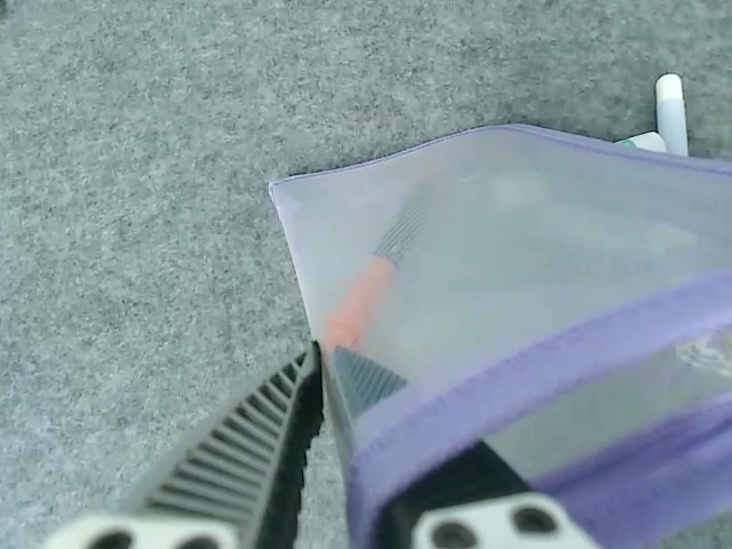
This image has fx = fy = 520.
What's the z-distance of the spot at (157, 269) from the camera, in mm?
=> 283 millimeters
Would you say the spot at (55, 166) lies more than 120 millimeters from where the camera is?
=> Yep
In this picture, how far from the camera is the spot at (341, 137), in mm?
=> 282 millimeters
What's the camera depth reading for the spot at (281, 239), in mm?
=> 278 millimeters
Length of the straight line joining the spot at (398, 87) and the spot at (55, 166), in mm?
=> 199 millimeters
